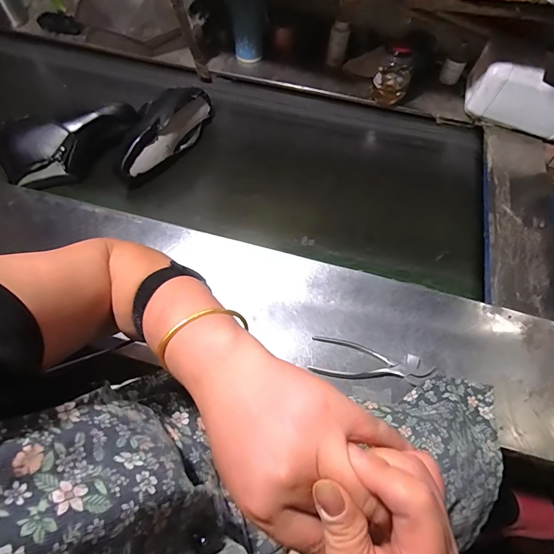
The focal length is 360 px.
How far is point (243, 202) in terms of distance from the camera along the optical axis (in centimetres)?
77.6

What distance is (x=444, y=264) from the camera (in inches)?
26.41

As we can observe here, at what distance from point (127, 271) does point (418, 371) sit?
17.82 inches

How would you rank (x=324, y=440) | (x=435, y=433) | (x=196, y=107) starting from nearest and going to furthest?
(x=324, y=440) → (x=435, y=433) → (x=196, y=107)

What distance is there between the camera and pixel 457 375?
56.7 cm

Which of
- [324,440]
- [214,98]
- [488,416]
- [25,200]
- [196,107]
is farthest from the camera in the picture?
[214,98]

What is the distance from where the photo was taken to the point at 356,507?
0.184 metres

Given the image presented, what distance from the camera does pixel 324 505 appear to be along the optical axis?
0.184m

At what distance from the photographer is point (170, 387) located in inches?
18.92

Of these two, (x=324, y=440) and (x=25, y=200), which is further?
(x=25, y=200)

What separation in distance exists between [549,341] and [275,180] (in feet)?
1.948

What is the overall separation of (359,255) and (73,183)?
61.1 cm

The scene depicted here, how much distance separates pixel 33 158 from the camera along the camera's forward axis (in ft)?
2.363

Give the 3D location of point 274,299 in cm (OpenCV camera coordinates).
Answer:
(-0.4, 3.8, 61.5)

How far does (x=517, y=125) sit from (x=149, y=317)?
914mm

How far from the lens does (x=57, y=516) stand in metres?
0.193

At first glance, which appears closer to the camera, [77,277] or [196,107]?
[77,277]

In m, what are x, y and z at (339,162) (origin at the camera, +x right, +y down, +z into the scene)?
(0.137, -0.253, 0.781)

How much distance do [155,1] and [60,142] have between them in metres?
0.587

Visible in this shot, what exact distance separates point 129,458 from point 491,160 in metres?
0.879

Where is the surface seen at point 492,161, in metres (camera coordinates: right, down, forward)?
(0.485, -0.261, 0.788)

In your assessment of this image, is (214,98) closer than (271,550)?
No

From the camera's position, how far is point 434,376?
55.2cm
